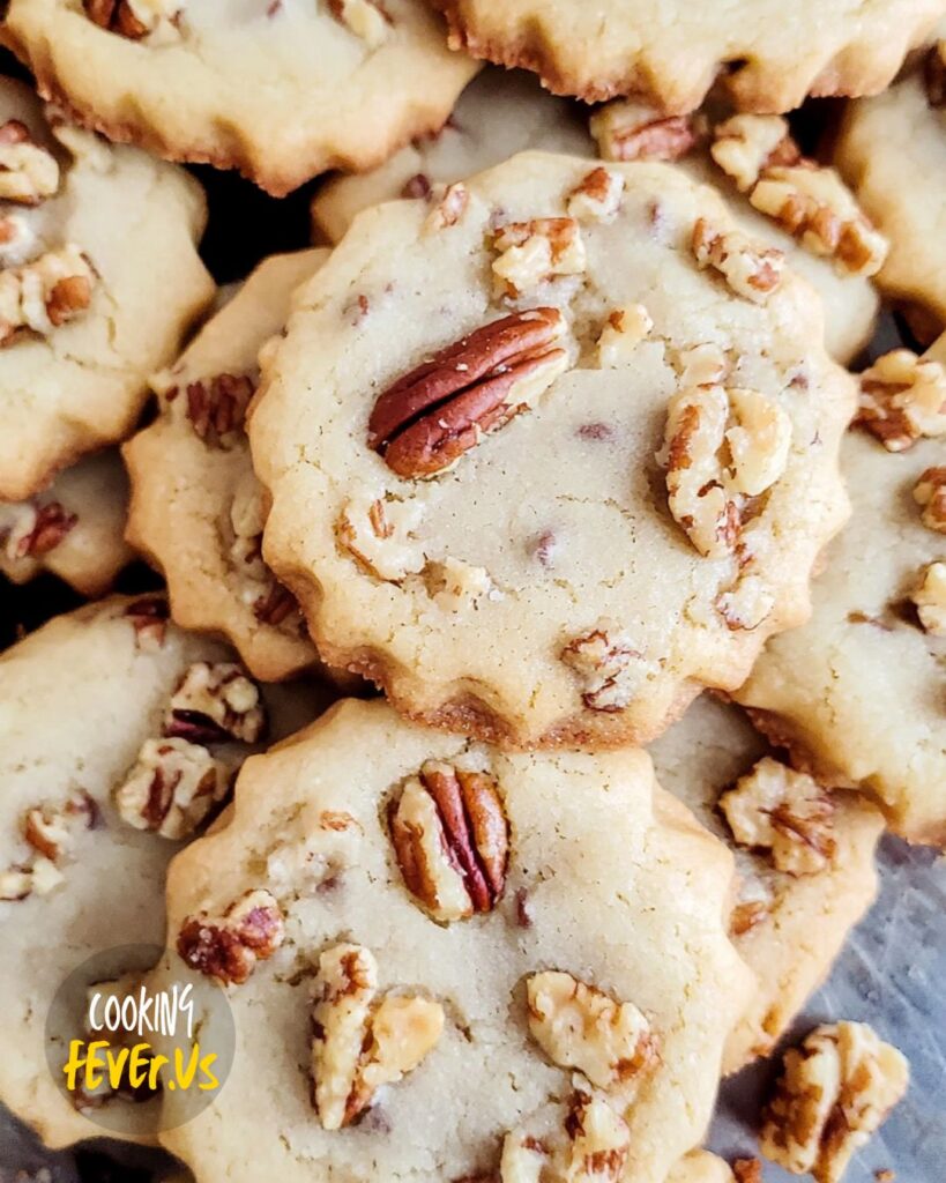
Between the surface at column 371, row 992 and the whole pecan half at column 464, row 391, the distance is 3.0 in.
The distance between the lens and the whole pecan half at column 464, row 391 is 9.0 in.
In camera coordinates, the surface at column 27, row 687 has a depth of 9.9 in.
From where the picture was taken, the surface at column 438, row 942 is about 9.1 in away.
